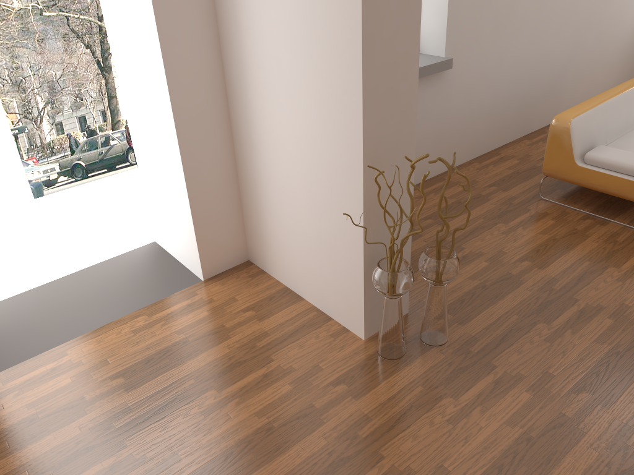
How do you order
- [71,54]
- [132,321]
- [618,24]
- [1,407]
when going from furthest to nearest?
[618,24] → [71,54] → [132,321] → [1,407]

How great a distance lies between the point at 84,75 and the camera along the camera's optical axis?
464 cm

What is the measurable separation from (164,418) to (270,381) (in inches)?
20.7

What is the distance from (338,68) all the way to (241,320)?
1546mm

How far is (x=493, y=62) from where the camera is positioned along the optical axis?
470 centimetres

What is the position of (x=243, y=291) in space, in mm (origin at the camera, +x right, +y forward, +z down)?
(-459, 3406, 336)

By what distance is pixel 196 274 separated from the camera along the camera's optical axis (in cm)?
359

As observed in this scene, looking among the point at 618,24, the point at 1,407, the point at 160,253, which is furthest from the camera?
the point at 618,24

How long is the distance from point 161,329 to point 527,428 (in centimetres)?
197

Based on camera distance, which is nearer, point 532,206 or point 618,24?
point 532,206

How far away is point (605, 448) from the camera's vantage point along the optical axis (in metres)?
2.30

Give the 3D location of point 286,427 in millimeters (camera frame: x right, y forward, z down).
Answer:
(-139, 2481, 858)

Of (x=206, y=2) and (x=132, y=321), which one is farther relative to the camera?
(x=132, y=321)

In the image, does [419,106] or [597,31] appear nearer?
[419,106]

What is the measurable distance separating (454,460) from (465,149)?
3.23 m

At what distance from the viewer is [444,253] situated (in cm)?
278

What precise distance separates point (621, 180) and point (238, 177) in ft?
8.53

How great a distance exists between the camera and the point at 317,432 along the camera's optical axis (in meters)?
2.45

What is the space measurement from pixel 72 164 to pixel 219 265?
215cm

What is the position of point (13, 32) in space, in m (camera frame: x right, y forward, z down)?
(-2.32, 4.20, -1.57)

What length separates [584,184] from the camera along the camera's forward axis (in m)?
3.98

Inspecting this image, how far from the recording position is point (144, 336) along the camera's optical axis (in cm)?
308

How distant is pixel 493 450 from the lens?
232cm
